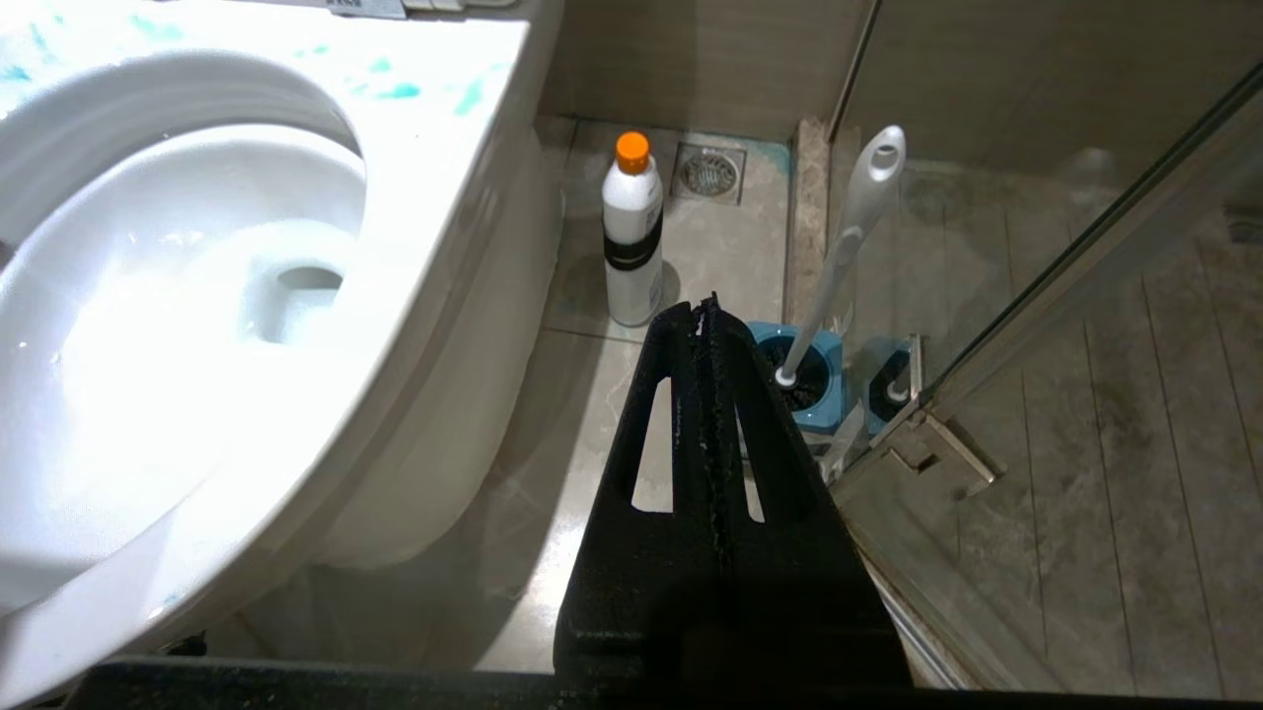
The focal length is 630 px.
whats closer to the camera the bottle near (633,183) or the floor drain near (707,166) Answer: I'd say the bottle.
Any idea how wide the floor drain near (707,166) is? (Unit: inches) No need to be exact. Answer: About 4 in.
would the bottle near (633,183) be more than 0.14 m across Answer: No.
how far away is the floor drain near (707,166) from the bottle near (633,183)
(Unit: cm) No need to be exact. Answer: Approximately 38 cm.
